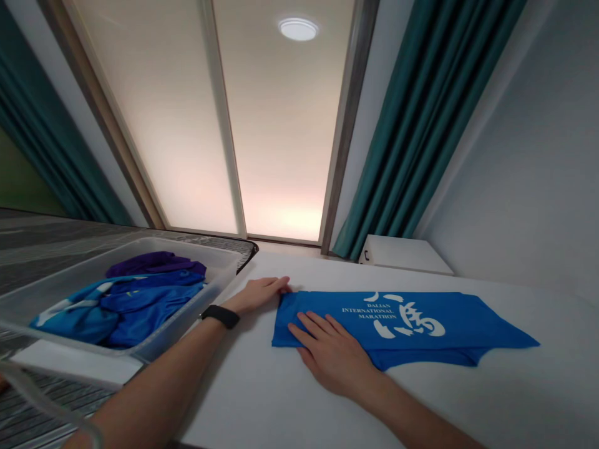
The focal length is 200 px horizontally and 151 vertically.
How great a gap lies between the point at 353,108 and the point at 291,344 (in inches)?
55.14

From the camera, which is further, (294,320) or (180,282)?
(180,282)

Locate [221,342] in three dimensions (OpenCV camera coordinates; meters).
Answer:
(-0.124, 0.255, 0.325)

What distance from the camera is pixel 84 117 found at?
1.497 metres

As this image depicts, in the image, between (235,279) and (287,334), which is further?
(235,279)

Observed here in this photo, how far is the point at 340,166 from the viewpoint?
50.95 inches

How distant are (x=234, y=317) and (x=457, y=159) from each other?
5.007ft

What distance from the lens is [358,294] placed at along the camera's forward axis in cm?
45.2

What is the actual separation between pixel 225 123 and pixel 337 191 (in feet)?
3.136

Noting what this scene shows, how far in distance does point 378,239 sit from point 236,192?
4.138 feet

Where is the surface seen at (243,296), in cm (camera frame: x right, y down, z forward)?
(-10.3, 17.8, 37.2)

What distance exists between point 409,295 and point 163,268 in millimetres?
623

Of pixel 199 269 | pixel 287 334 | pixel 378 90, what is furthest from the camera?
pixel 378 90

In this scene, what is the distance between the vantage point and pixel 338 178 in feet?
4.372

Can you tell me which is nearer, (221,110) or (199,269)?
(199,269)

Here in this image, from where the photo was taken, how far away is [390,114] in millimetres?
957

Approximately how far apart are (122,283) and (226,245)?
0.561m

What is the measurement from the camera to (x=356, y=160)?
3.870 ft

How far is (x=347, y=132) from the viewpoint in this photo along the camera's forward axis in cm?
116.6

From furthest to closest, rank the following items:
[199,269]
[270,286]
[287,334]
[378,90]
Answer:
[378,90] → [199,269] → [270,286] → [287,334]

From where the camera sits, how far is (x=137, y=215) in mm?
2168

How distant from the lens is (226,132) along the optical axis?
1.412m

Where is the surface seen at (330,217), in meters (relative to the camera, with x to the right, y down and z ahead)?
(0.260, -0.072, 1.551)
